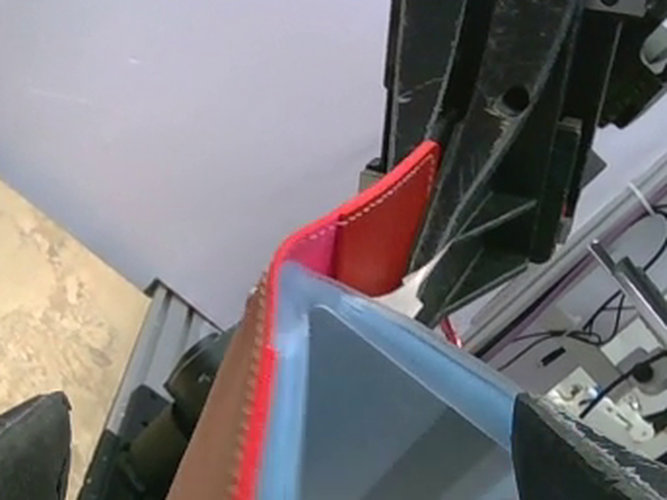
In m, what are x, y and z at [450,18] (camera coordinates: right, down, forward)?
(0.035, -0.069, 0.231)

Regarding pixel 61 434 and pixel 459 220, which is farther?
pixel 459 220

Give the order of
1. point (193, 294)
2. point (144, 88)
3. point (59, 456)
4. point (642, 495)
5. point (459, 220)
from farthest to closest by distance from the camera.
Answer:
point (193, 294) → point (144, 88) → point (459, 220) → point (59, 456) → point (642, 495)

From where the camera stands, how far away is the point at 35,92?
0.725 meters

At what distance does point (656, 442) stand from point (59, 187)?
124.5cm

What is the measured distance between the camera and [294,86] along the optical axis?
74.3 centimetres

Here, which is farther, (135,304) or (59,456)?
(135,304)

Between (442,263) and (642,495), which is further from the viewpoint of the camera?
(442,263)

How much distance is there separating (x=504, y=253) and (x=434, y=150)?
0.214 feet

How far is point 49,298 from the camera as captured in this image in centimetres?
64.2

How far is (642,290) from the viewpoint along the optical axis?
0.692 metres

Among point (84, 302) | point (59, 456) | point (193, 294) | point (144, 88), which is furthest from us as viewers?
point (193, 294)

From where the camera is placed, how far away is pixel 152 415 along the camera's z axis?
1.987ft

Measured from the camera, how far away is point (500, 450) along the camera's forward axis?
15.8 cm

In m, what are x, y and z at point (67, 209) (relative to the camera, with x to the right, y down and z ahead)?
(-0.270, -0.041, 0.768)

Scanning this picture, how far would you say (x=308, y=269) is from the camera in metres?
0.162

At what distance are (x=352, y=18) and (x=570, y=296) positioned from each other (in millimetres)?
379

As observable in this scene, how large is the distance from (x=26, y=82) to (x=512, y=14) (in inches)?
24.02

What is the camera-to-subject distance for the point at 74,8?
2.301 ft

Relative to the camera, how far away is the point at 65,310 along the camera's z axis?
0.647m

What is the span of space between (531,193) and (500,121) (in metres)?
0.039

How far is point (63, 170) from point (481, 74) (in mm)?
614

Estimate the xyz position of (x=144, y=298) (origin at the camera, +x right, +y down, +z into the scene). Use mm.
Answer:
(-193, 50, 773)
